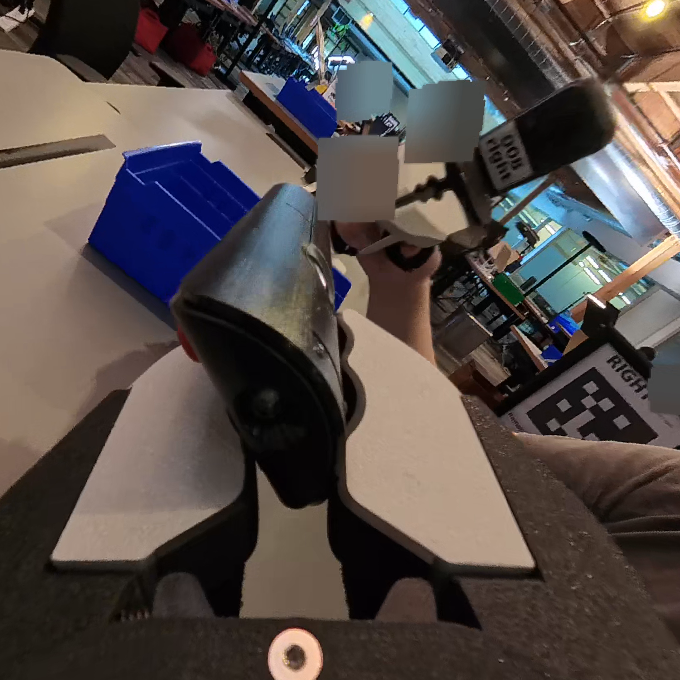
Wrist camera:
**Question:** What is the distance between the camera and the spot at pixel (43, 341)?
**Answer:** 314 mm or so.

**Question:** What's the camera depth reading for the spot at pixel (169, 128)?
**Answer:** That's 933 mm.

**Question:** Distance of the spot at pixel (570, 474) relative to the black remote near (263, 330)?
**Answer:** About 504 mm, straight-line.

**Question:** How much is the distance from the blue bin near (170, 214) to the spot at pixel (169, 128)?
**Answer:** That's roughly 661 mm.

